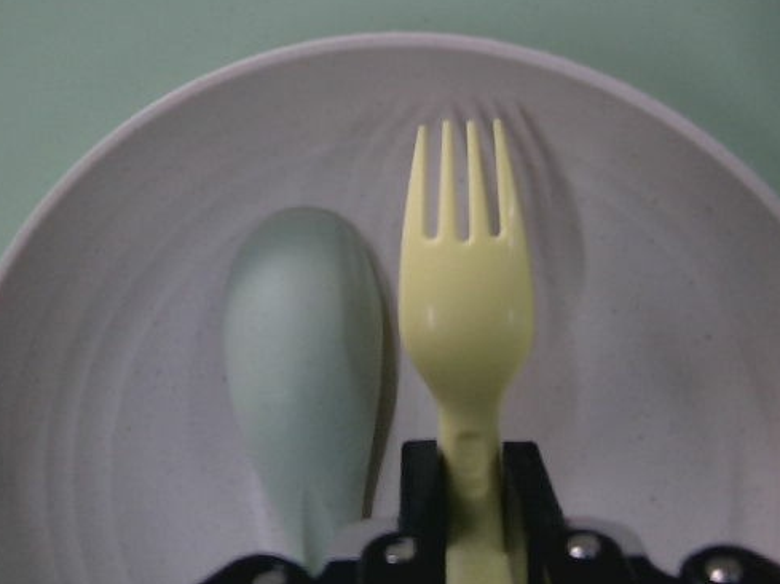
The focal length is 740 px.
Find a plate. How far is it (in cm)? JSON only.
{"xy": [704, 396], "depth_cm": 16.2}
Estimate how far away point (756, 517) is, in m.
0.160
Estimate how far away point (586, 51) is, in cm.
17.1
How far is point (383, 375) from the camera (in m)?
0.174
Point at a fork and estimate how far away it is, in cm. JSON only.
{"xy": [466, 284], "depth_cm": 15.2}
